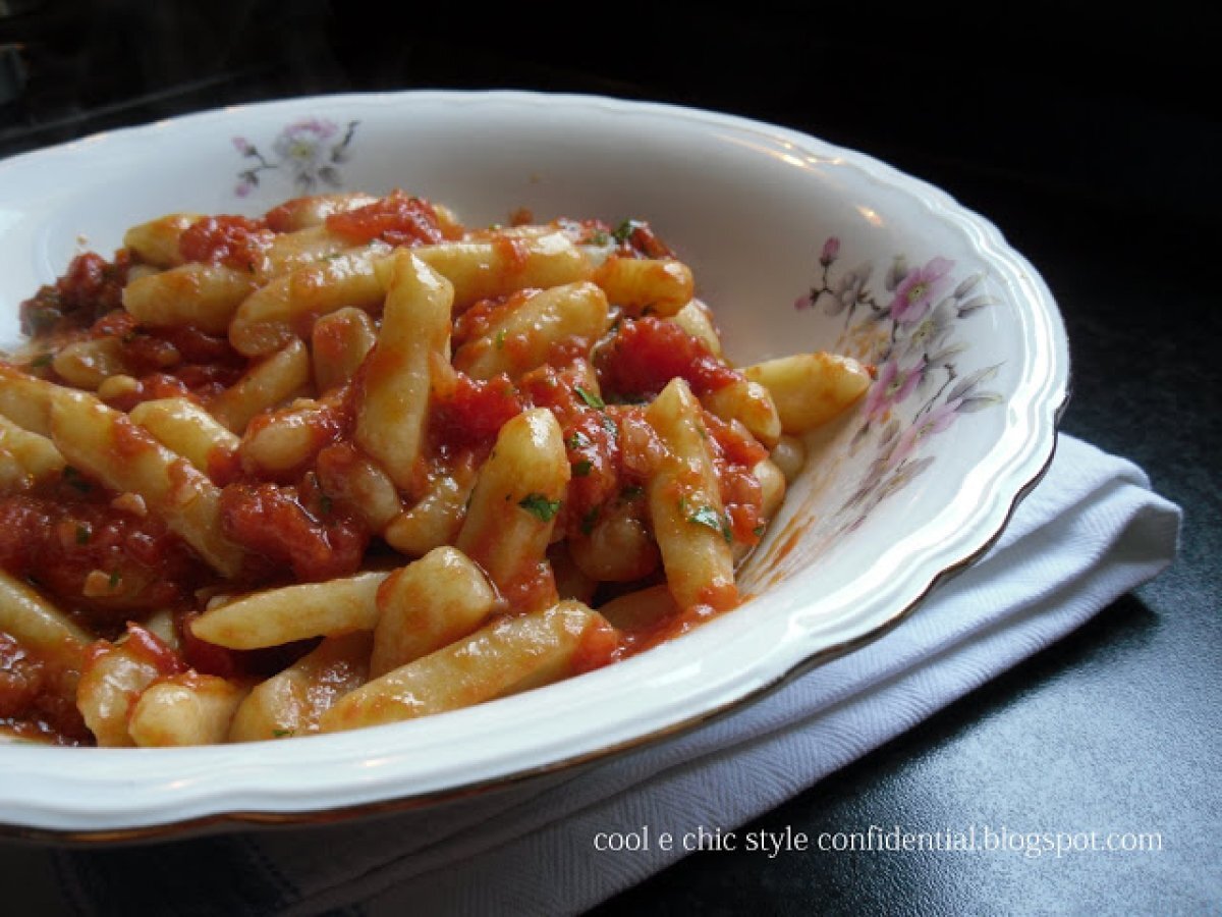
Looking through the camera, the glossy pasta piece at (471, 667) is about 10.1 inches away.
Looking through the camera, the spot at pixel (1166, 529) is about 12.7 inches away.
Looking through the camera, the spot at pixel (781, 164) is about 14.3 inches away.
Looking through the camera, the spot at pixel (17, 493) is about 11.7 inches away.
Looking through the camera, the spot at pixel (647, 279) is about 12.9 inches away.
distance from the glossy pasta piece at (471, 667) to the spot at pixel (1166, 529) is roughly 5.8 inches
